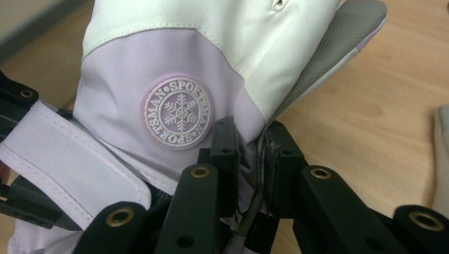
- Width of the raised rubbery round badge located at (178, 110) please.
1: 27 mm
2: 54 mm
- 1: 27 mm
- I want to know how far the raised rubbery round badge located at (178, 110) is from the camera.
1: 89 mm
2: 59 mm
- 1: 89 mm
